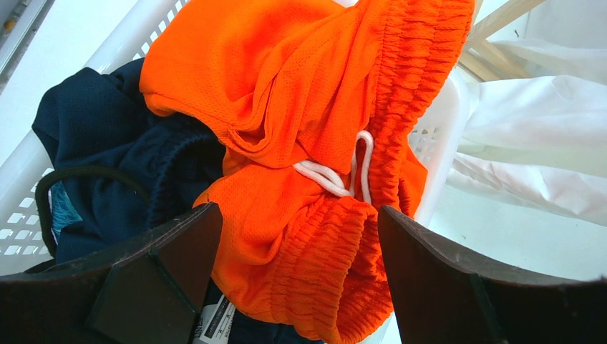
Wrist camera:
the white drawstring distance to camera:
20.7 cm
